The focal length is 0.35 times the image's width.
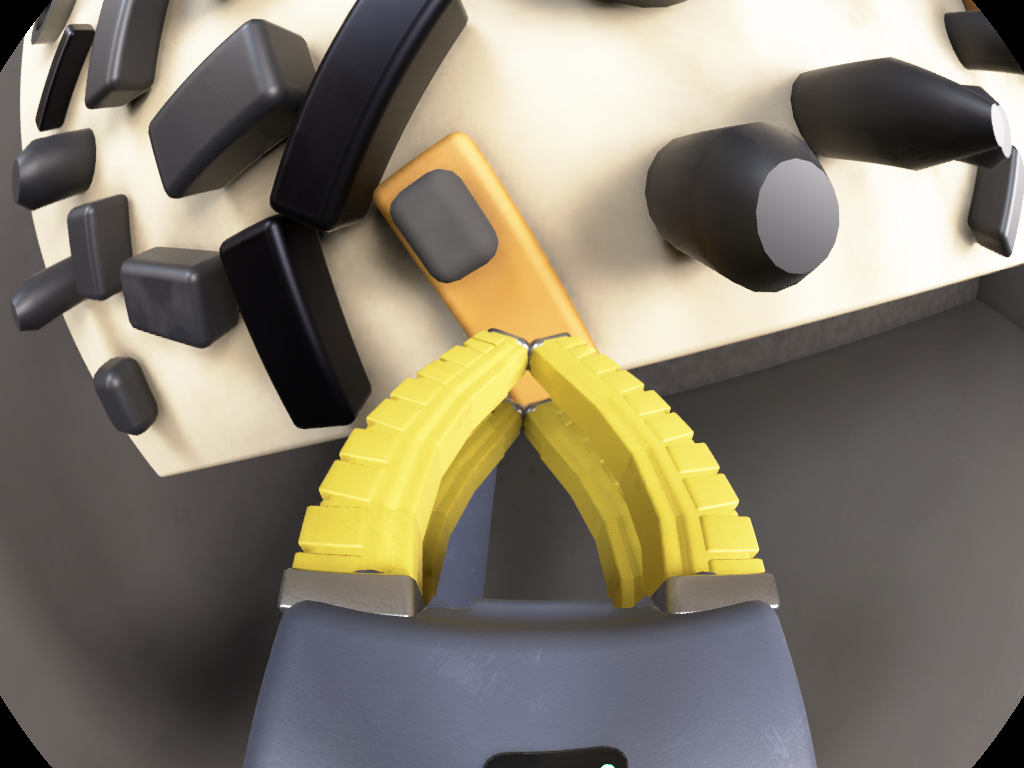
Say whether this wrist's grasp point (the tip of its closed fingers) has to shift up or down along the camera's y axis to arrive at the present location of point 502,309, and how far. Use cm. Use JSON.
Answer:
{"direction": "up", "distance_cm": 3.9}

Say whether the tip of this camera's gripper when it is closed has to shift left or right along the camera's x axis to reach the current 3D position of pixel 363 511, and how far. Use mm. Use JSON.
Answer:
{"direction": "left", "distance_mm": 35}

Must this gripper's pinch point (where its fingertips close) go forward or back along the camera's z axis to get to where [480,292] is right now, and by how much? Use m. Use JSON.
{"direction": "forward", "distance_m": 0.036}

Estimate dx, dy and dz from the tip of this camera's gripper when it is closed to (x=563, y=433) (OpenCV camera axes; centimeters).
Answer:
(1.4, 1.9, -1.3)

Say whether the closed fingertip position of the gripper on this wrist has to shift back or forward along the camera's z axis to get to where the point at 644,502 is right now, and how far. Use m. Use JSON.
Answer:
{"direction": "back", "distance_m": 0.070}

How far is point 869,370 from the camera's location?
80.5 centimetres

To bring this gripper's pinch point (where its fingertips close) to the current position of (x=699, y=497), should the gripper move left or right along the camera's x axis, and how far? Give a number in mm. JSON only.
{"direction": "right", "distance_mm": 37}

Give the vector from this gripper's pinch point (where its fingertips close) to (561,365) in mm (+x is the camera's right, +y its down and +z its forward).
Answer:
(11, -6, -28)

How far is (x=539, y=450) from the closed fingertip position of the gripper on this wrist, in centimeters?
2.8

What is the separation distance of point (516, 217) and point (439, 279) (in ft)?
0.164

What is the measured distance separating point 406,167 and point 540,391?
0.145m

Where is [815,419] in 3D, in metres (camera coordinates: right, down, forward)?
(0.874, 0.102, 0.779)

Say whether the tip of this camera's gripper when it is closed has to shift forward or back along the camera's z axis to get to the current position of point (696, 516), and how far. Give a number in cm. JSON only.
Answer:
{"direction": "back", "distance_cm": 7.9}

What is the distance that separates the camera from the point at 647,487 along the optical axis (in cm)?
7.7

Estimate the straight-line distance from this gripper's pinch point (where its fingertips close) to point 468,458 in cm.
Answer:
4.1

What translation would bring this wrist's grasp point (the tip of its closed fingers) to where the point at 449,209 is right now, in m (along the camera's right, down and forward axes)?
(-0.031, -0.071, -0.011)

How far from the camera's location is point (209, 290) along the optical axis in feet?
0.568

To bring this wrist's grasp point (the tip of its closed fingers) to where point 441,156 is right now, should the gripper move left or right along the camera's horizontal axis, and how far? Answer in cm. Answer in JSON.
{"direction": "left", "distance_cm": 3.9}

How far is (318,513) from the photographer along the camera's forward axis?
63 millimetres

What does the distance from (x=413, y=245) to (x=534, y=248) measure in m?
0.061
